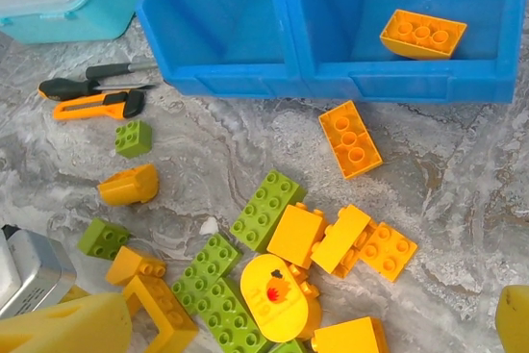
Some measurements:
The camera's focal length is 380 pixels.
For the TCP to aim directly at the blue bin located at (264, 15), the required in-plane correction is 5 cm to the left and 4 cm up.
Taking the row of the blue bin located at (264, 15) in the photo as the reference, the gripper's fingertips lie below it.
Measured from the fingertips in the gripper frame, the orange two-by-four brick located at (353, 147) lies 3 cm to the right, 4 cm down and 21 cm forward.
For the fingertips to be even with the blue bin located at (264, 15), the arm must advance 39 cm.
